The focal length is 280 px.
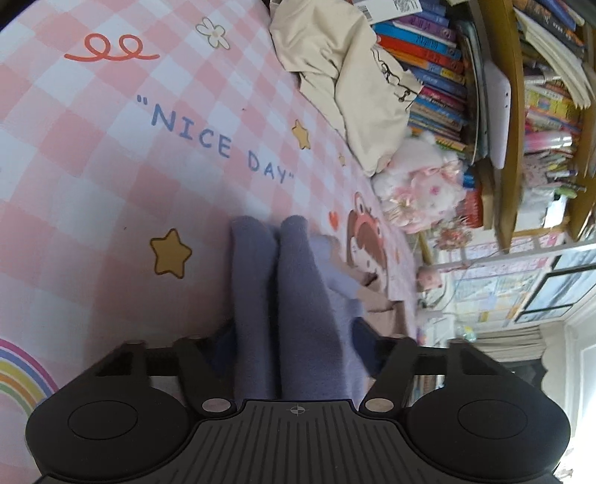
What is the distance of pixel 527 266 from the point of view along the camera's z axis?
131.9cm

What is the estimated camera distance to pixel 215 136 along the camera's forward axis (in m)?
0.164

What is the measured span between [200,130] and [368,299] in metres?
0.254

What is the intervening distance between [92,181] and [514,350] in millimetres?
4159

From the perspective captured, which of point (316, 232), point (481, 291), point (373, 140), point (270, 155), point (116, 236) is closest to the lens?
point (116, 236)

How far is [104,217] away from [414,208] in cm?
50.0

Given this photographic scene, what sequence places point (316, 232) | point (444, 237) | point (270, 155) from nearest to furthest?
point (270, 155), point (316, 232), point (444, 237)

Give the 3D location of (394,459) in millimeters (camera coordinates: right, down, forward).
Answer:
(18, 39, 41)

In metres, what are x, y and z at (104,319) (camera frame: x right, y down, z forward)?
(-0.081, 0.025, 0.094)

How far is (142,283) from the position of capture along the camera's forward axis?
0.113 meters

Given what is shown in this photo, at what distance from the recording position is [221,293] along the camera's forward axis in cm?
15.5

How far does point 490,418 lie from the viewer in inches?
1.80

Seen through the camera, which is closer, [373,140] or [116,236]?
[116,236]

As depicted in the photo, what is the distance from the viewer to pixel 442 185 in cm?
43.6

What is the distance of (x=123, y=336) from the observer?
0.100 m

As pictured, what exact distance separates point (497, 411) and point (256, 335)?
4.05 inches

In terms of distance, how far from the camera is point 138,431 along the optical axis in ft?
0.148

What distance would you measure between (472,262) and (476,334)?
9.619 feet

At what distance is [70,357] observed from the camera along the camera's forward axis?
0.076 meters

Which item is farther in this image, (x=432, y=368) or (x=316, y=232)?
(x=316, y=232)

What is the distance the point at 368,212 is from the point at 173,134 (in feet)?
1.141

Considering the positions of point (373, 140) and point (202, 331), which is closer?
point (202, 331)

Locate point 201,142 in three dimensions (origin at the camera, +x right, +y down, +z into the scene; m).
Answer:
(-0.059, -0.071, 0.153)
